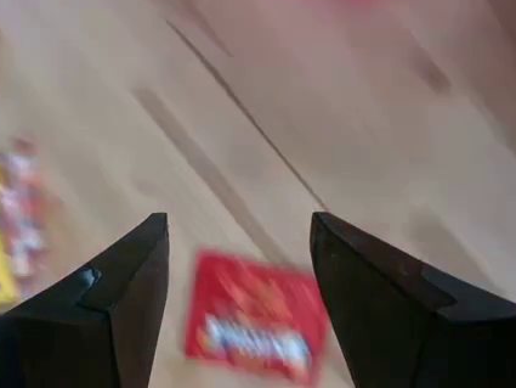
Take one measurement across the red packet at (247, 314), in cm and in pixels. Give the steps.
Real size ≈ 8.4 cm
Endpoints: (189, 300), (327, 334)
Apparent size = √((327 - 189)² + (334 - 300)²) = 142 px
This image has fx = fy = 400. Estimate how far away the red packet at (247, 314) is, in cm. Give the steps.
Depth = focal length · real size / apparent size = 400 · 8.4 / 142 = 23.7 cm
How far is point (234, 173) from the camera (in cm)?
22.7
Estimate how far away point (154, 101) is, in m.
0.233
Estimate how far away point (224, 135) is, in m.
0.225
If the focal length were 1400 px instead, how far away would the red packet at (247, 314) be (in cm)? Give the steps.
Depth = focal length · real size / apparent size = 1400 · 8.4 / 142 = 82.8 cm
